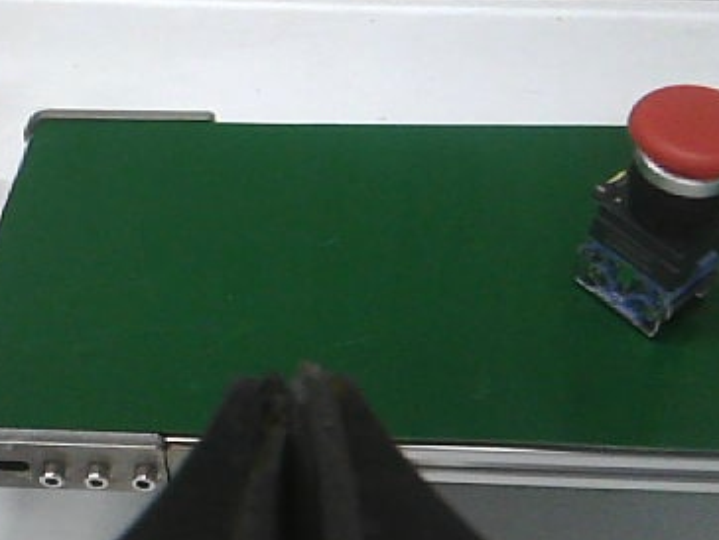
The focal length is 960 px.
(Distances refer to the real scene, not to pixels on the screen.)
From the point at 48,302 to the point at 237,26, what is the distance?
27.4 cm

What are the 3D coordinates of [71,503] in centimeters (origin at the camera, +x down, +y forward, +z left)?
(8.6, 35.6, 10.6)

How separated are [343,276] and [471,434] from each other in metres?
0.074

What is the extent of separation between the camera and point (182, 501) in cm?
8.3

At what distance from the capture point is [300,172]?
0.378 m

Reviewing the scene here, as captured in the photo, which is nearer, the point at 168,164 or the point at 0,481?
the point at 0,481

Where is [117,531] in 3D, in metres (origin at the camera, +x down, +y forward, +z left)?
(0.094, 0.350, 0.088)

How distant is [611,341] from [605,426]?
3.3 centimetres

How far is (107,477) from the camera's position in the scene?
0.298 metres

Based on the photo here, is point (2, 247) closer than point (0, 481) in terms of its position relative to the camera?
No

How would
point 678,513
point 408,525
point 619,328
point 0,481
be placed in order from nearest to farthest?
point 408,525 → point 0,481 → point 619,328 → point 678,513

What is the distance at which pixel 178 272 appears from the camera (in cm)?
34.2

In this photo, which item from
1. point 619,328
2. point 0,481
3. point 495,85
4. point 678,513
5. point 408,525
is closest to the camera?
point 408,525

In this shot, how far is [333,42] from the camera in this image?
1.797ft

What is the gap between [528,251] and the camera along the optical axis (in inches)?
13.93

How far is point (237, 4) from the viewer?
570 millimetres

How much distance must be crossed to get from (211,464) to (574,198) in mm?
302

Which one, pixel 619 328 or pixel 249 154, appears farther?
pixel 249 154

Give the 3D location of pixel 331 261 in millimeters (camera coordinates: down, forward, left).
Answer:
(-3, 348, 10)

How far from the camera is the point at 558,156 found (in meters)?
0.388

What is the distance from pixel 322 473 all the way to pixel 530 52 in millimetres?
489

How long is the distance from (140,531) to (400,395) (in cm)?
23.6

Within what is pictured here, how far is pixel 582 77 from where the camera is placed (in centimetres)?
53.2
